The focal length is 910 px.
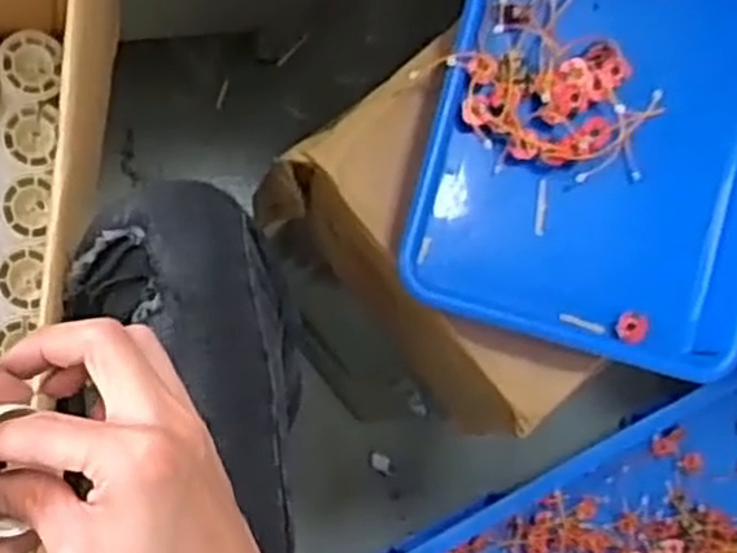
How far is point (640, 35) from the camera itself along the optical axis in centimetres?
75.0

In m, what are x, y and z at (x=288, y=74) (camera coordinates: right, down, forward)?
(-0.087, -0.203, 0.990)

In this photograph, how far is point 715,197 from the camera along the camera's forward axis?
74.8cm

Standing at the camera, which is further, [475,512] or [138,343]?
[475,512]

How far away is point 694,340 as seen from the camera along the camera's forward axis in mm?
714

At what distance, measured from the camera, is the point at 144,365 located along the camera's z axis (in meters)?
0.333

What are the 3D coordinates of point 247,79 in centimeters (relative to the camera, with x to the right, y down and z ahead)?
(-13.0, -20.0, 98.9)

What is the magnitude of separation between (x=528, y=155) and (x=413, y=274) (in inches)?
4.54

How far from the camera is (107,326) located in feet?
1.089

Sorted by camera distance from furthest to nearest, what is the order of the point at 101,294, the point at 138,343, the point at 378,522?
the point at 378,522
the point at 101,294
the point at 138,343

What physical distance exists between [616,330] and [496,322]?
8.5cm

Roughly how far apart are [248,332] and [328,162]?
0.187m

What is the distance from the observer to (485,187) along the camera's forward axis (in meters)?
0.682

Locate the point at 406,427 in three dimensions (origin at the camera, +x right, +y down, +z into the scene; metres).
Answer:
(0.038, 0.159, 0.975)

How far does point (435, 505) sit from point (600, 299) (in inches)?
15.07

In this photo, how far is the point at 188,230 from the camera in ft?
1.600

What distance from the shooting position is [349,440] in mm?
954

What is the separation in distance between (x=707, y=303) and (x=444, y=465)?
0.361 metres

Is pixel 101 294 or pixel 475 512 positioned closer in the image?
pixel 101 294

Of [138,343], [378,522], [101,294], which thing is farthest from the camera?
[378,522]

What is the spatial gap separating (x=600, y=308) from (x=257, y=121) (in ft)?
1.448

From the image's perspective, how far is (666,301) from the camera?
28.29 inches
